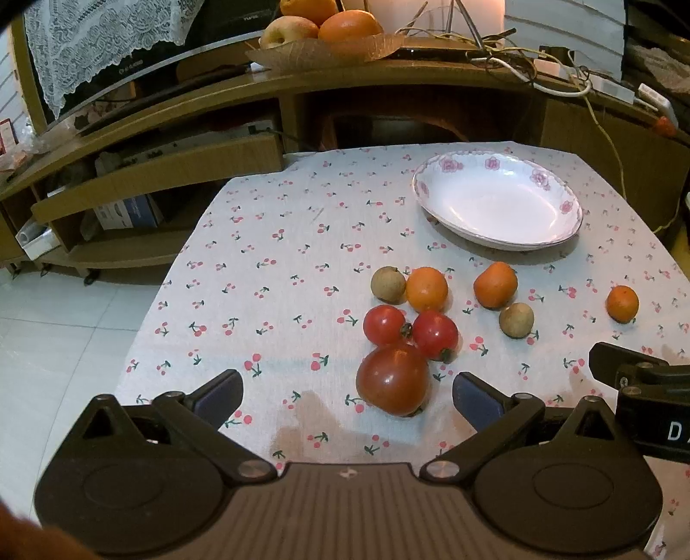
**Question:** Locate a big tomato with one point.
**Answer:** x=393, y=379

